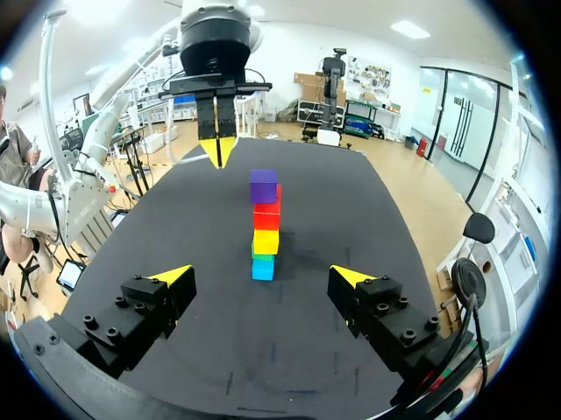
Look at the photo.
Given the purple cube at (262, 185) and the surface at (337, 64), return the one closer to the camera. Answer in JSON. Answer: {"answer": "purple cube at (262, 185)"}
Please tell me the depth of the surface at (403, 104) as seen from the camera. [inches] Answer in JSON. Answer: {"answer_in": 119.6}
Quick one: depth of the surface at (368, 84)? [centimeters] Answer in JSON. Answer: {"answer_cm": 299.9}
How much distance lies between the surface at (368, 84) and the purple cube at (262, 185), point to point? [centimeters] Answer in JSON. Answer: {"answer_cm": 440.5}
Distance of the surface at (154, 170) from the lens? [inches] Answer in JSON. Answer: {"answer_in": 79.2}
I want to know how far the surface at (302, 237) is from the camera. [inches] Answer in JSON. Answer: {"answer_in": 13.3}
